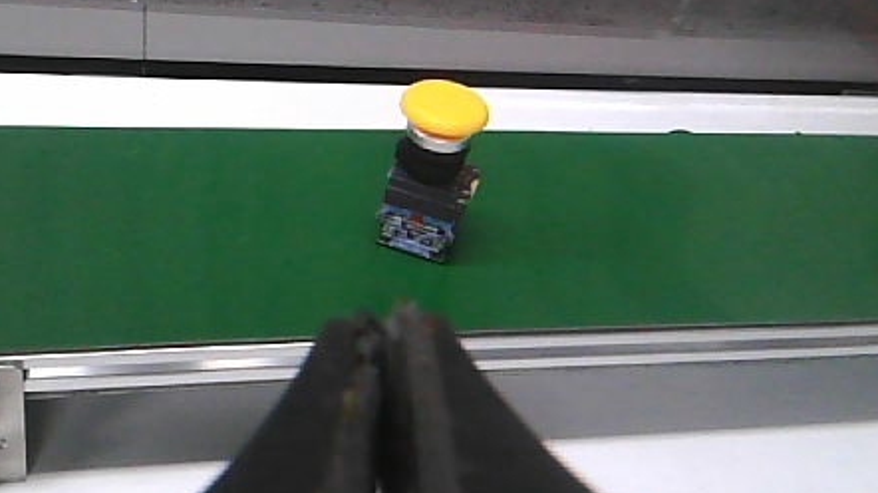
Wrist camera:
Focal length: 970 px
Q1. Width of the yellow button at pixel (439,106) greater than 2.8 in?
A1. nope

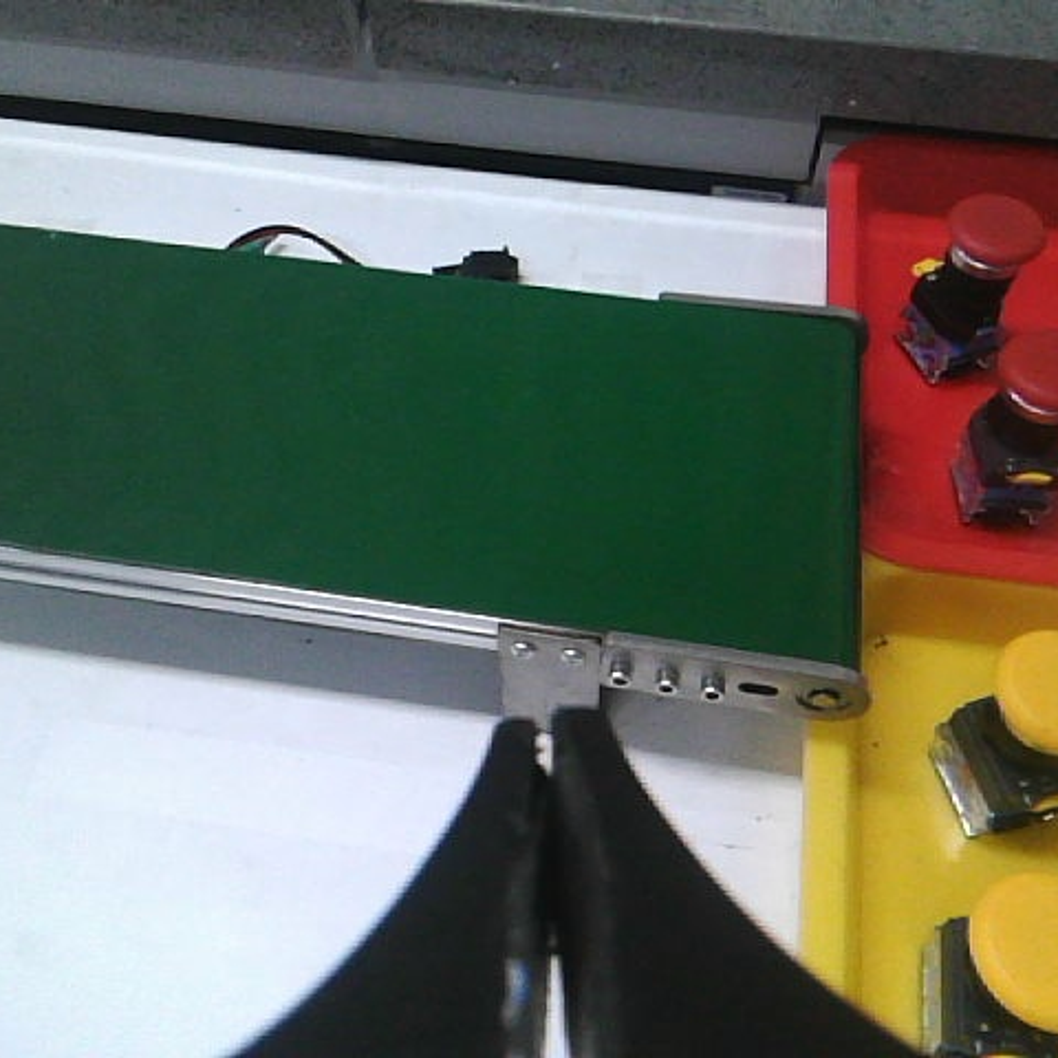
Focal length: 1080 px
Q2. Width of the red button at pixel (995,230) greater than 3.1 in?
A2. nope

